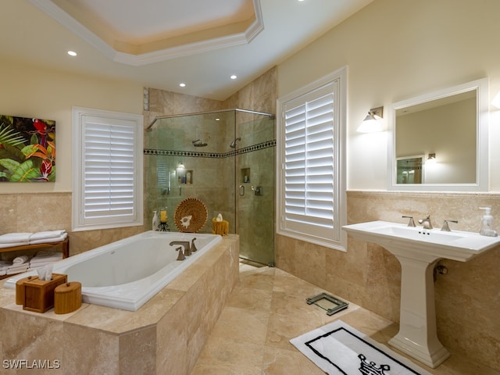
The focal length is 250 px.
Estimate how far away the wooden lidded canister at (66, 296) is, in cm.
120.2
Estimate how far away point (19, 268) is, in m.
2.605
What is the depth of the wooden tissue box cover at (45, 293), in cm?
121.5
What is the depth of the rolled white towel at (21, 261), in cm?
265.0
